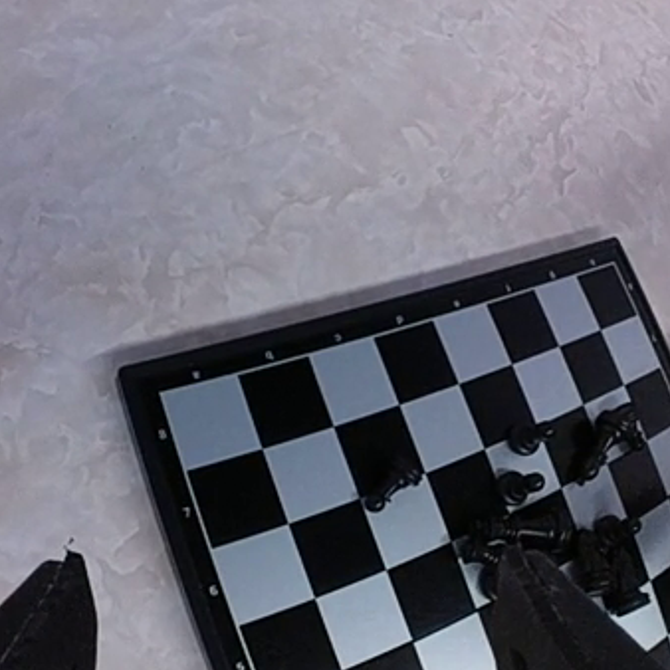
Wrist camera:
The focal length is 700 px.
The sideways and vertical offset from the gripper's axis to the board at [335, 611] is 2 centimetres to the right and 15 centimetres down.
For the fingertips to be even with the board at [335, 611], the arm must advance 10 centimetres.
